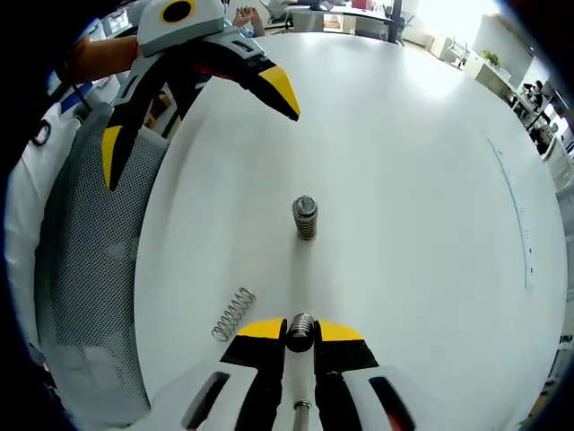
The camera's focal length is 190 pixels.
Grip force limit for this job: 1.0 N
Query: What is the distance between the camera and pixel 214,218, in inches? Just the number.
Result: 6.9
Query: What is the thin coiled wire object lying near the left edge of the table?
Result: It is a small metal spring.
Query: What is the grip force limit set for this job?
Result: The grip force limit is 1.0 N.
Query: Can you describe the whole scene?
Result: A gripper with yellow-tipped black fingers holds a small metal part above a white table, and a second similar gripper is open at the upper left. An upright metal piece and a loose coil of wire are on the table. A grey mesh chair is at the left, and desks and people can be seen in the background.
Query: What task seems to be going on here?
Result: Two grippers seem to be handling small metal parts on a table, perhaps to put them together or take them apart.
